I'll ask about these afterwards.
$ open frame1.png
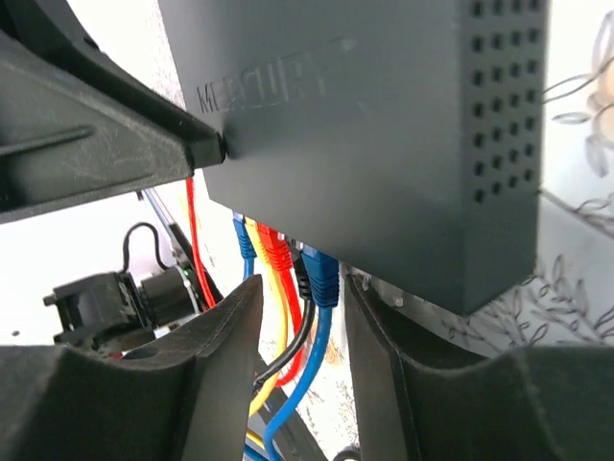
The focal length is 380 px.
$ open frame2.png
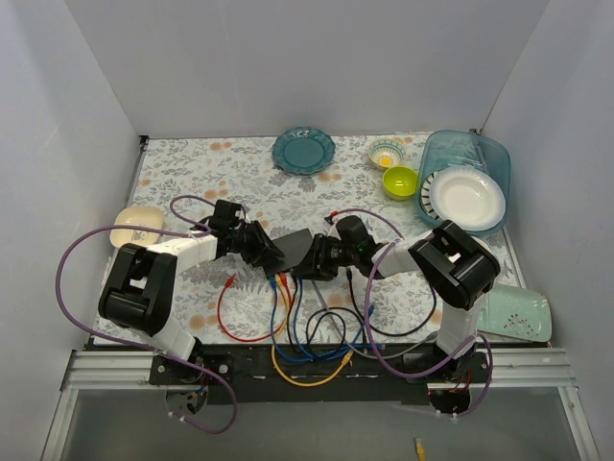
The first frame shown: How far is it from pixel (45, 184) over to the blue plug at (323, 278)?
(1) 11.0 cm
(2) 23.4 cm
(1) 11.0 cm
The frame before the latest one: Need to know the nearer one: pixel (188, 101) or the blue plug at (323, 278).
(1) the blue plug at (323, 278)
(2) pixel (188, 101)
(1) the blue plug at (323, 278)
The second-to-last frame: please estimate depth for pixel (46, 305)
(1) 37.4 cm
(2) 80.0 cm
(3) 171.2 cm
(1) 37.4 cm
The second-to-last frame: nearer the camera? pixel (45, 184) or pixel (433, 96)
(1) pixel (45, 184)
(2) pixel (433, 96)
(2) pixel (433, 96)
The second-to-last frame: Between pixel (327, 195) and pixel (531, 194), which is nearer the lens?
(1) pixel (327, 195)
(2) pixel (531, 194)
(2) pixel (531, 194)
